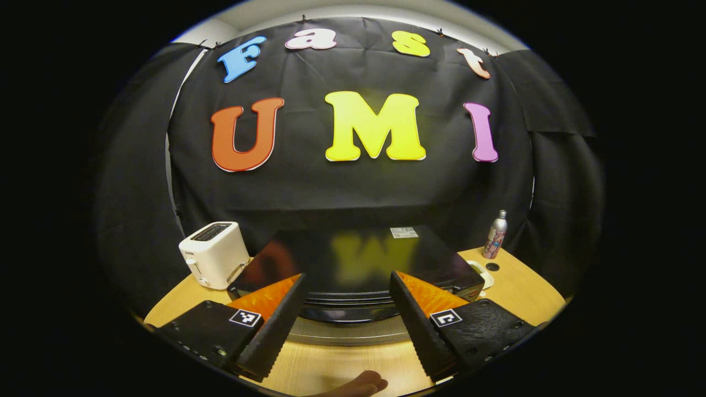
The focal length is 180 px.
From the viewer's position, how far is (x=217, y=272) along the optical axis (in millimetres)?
303

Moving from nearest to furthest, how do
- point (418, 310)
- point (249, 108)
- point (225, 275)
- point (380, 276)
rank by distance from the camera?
1. point (418, 310)
2. point (380, 276)
3. point (225, 275)
4. point (249, 108)

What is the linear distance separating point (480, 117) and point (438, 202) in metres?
0.435

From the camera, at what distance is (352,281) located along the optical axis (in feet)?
0.569

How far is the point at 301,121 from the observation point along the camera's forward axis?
486mm

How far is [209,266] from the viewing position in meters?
0.287

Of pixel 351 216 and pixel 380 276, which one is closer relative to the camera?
pixel 380 276

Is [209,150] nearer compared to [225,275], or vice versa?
[225,275]

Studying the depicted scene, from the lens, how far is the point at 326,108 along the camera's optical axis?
1.588 ft

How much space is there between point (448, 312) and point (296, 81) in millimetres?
701

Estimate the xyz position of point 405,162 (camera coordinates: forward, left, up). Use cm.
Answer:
(52.6, -17.2, 14.2)

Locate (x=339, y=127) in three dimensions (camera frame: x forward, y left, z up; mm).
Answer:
(499, 36, 265)

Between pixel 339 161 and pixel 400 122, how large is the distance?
247 mm

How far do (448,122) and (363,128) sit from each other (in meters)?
0.308

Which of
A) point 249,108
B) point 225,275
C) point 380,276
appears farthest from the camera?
point 249,108

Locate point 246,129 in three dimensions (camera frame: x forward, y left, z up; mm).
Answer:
(471, 352, 281)

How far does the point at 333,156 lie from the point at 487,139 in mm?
588

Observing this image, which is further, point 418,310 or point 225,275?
point 225,275

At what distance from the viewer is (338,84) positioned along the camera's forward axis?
46.6cm

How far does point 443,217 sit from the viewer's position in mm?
562

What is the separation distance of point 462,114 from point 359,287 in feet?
2.272

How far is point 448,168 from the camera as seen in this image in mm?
523

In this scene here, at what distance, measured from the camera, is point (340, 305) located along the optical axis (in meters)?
0.143
